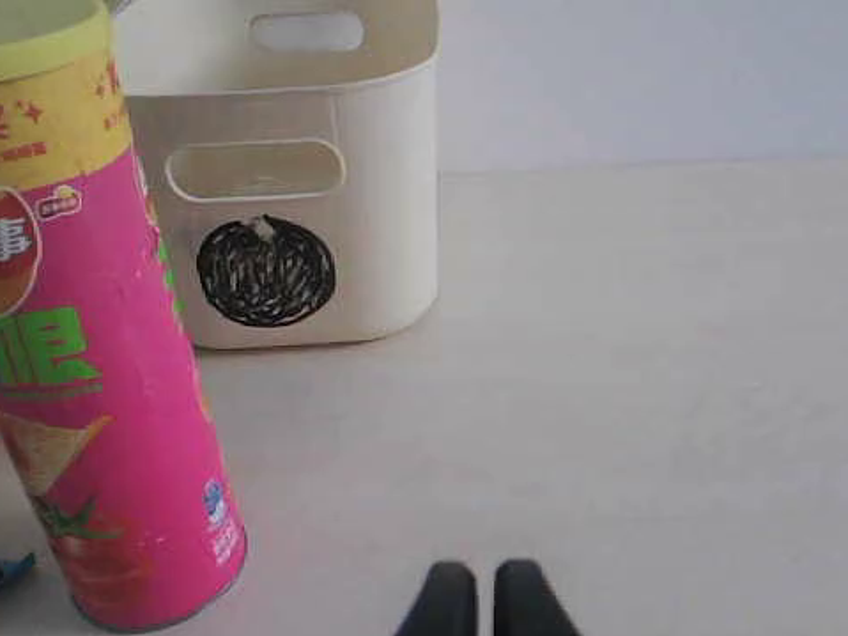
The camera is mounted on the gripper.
In which direction, left or right, would the pink tube seen at (91,390) travel across the frame if it were taken away from the middle?

left

Compared with the spot now at the image centre, does the pink tube seen at (91,390) slip out of the picture later or earlier when the camera turns right?

earlier

